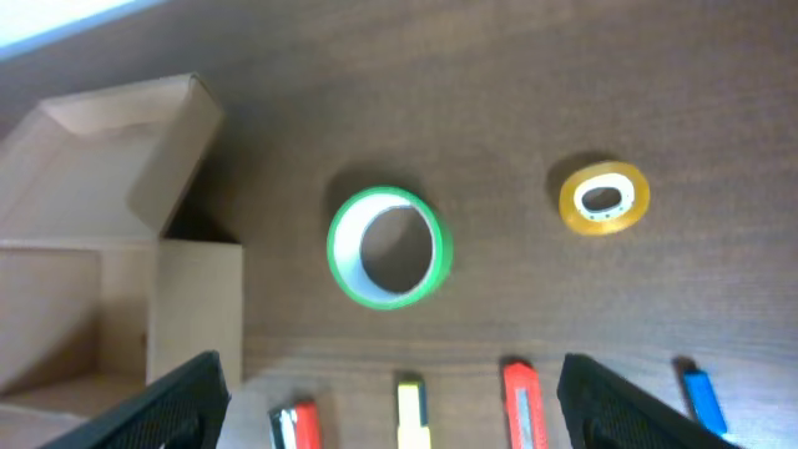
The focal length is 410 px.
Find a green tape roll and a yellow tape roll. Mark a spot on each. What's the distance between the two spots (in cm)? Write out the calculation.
Green tape roll: pixel (375, 200), depth ≈ 31.5 cm
Yellow tape roll: pixel (607, 175), depth ≈ 28.7 cm
Offset across the image ≈ 16.7 cm
Depth offset = 31.5 - 28.7 = 2.8 cm
Distance = √(offset across the image² + depth offset²) = √(16.7² + 2.8²) = 16.9 cm
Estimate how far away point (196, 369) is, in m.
0.081
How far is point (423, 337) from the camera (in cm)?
33.4
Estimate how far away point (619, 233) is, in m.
0.298
